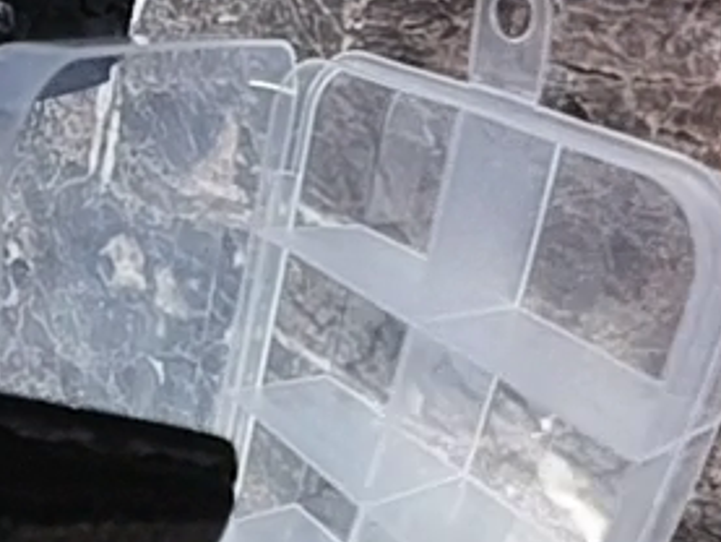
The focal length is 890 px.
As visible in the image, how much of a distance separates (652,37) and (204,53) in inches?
3.10

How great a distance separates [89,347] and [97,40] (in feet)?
0.32

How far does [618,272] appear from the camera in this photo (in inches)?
4.25

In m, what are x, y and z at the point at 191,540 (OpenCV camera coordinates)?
(-0.013, 0.021, 0.065)

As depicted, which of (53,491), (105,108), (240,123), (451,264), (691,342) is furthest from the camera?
(105,108)

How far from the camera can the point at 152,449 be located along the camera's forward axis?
2.36 inches

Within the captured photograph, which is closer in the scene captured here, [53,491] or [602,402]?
[53,491]

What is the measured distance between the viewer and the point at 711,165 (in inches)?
3.90

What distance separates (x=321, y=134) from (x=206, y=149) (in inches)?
1.07

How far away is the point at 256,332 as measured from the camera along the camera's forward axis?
15.1 cm

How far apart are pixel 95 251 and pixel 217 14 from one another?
6.1 centimetres

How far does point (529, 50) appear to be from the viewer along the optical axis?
0.369 feet

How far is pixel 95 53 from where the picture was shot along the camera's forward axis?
4.12 inches

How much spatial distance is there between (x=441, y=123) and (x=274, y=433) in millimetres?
61

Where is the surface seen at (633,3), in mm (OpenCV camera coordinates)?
(34, -32, 102)

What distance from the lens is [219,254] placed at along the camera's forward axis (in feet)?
0.51

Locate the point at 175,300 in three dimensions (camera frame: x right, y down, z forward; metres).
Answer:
(-0.035, 0.006, 0.164)

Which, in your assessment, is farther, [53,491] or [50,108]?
[50,108]

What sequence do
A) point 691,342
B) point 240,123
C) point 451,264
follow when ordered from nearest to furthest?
point 691,342 < point 451,264 < point 240,123

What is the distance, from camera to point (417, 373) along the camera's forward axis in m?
0.13

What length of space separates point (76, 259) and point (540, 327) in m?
0.11

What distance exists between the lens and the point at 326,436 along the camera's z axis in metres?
0.14

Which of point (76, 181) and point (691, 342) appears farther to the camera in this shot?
point (76, 181)
